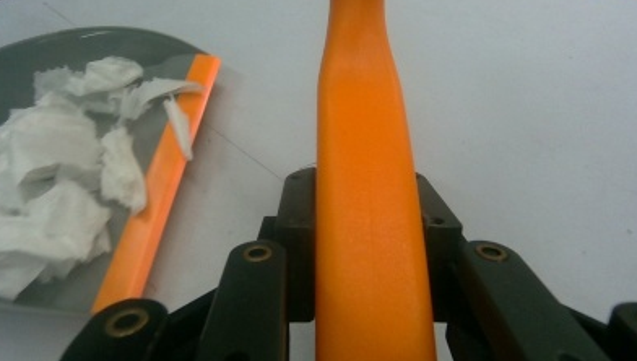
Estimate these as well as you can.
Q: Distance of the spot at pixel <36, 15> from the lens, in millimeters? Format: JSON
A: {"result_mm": 341}
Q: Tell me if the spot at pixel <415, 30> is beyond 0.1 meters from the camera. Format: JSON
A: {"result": true}
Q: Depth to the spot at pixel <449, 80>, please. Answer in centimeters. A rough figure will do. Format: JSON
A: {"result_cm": 24}
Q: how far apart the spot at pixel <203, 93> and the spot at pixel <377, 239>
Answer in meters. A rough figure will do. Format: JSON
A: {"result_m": 0.18}
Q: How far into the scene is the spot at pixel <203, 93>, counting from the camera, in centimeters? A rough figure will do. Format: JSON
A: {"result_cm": 22}
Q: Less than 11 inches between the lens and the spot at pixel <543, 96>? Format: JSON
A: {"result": true}
